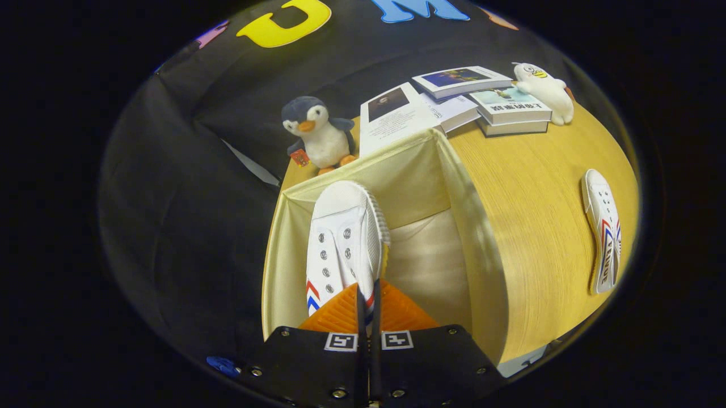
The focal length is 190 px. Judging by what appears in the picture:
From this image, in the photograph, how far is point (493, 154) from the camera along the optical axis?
278mm

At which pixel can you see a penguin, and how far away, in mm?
(317, 133), 373 mm

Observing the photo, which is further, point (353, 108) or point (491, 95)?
point (353, 108)

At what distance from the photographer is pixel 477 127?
311 millimetres

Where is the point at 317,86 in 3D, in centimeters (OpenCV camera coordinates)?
(-18.8, -53.9, 53.3)

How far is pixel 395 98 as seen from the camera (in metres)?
0.38

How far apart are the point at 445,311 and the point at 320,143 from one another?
1.492 feet

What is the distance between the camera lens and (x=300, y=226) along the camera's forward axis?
0.23m

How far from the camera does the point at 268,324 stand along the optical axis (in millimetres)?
135

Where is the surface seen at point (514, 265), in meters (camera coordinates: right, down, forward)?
(0.217, 0.092, 0.201)

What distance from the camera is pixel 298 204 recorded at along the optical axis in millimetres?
233

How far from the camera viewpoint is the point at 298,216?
231mm

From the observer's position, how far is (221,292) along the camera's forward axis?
0.51 metres

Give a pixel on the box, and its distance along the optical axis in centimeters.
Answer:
[420, 164], 18.4 centimeters

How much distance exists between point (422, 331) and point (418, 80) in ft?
1.84

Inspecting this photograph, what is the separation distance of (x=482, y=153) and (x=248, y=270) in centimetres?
95.6

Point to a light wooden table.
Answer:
(544,198)

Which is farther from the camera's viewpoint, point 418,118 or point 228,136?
point 228,136

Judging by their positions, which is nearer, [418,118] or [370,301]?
[370,301]

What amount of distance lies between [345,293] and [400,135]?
29.2 cm
